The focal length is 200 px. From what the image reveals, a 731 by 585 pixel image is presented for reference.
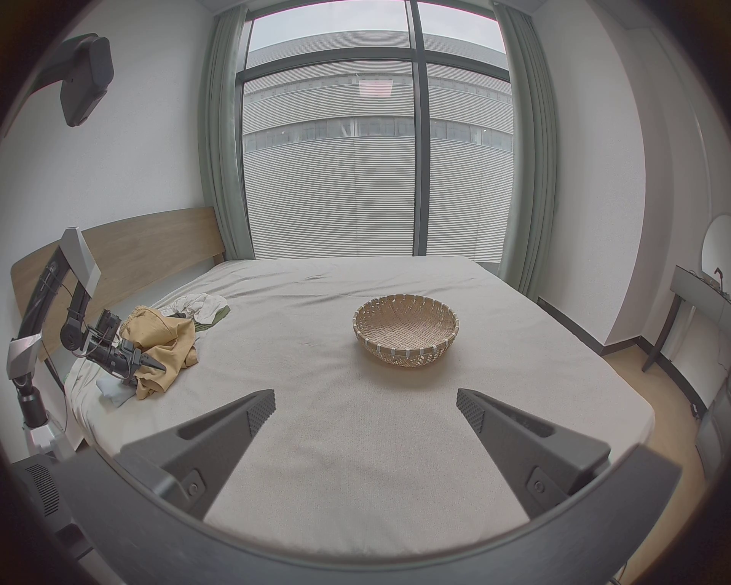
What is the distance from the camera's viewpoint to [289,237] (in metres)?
1.489

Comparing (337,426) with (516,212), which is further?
(516,212)

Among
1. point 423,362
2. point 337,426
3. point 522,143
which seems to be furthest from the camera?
point 522,143

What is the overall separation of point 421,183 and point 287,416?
145.0cm

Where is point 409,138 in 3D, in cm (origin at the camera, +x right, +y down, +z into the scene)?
(32.2, -113.3, 120.1)

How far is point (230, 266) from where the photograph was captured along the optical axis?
128.5cm

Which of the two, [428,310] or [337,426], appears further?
[428,310]

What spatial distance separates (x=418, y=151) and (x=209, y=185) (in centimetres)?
160.1

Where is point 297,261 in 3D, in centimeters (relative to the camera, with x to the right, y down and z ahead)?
(-47.6, -22.3, 134.3)

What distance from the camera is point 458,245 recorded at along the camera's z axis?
1405 millimetres

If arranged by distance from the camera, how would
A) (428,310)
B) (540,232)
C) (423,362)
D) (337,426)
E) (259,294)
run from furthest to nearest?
(540,232) → (259,294) → (428,310) → (423,362) → (337,426)

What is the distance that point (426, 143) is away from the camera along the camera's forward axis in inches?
43.69

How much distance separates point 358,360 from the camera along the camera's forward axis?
461 mm

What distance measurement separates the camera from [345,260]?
4.326 feet

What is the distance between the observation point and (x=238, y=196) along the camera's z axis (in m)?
1.246

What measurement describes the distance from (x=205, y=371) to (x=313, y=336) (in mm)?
322

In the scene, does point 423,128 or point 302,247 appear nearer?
point 423,128

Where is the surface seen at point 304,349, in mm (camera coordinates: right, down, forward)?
(-163, 153, 509)

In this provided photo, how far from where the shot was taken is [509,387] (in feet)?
1.129

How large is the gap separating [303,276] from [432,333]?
2.495 feet

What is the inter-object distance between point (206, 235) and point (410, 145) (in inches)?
65.57

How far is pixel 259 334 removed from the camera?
57.0 cm

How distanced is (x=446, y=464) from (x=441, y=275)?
909 millimetres
